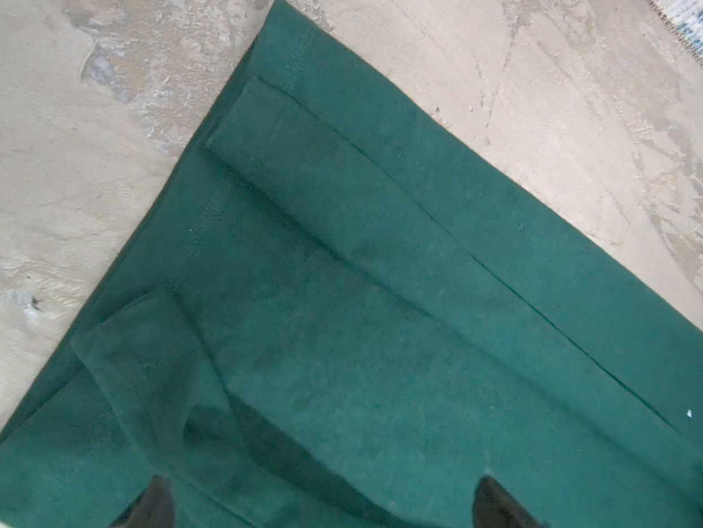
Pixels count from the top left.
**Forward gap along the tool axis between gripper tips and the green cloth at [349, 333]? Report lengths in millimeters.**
90

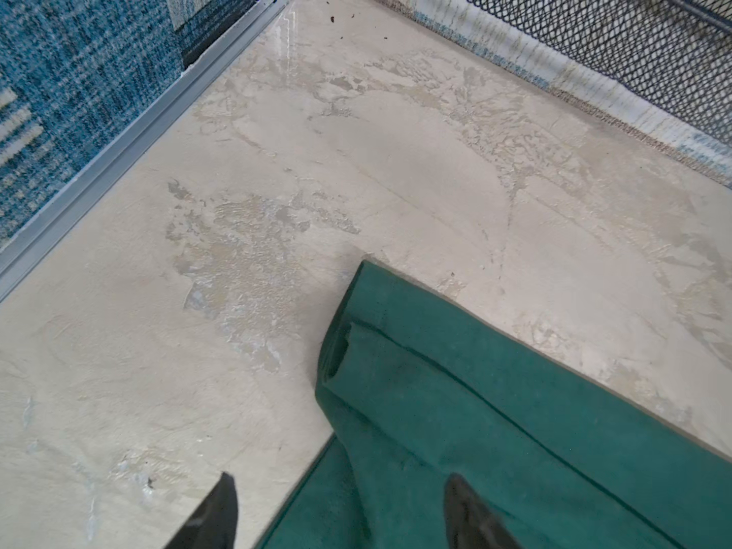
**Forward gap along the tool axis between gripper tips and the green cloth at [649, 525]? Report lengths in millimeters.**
59

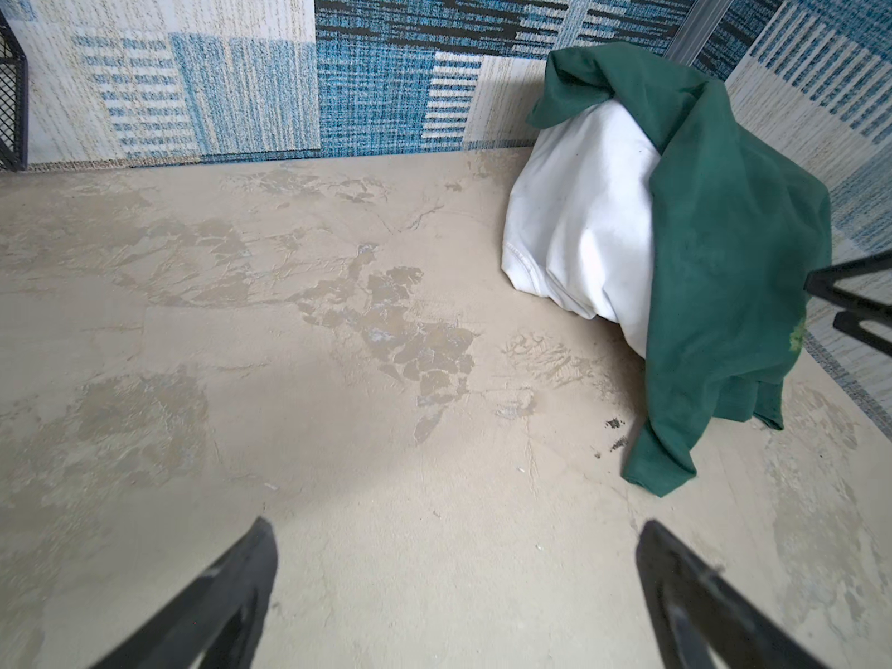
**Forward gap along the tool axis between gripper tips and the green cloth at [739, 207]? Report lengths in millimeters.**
280

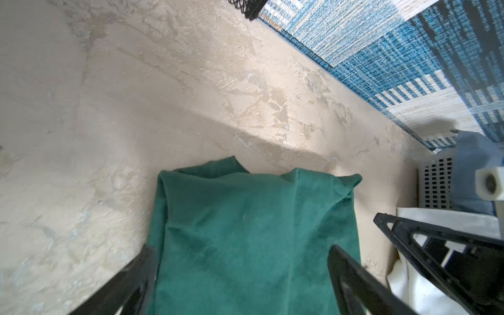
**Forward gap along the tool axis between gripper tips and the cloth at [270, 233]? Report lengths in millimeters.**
46

